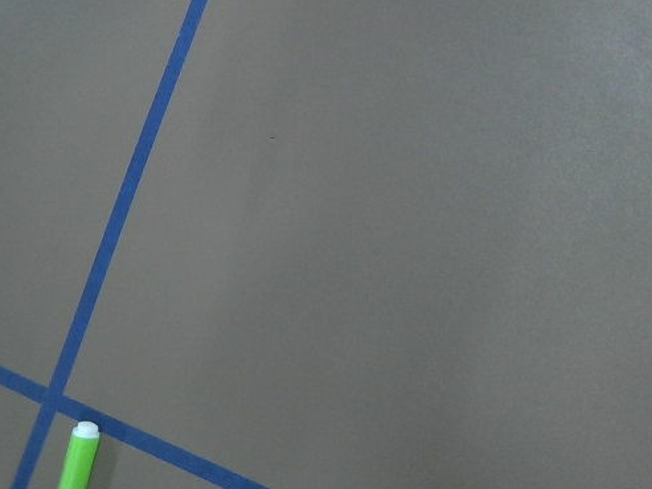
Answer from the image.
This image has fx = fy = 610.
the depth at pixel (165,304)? About 0.346 metres.
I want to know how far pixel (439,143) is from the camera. About 0.335 metres.
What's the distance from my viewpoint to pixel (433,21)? About 0.343 metres.
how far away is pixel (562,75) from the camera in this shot About 0.330 metres.
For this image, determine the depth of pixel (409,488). About 0.317 metres.
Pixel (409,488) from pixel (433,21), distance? About 0.251 metres.
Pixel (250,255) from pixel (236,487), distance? About 0.125 metres.
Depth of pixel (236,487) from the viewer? About 0.329 metres.
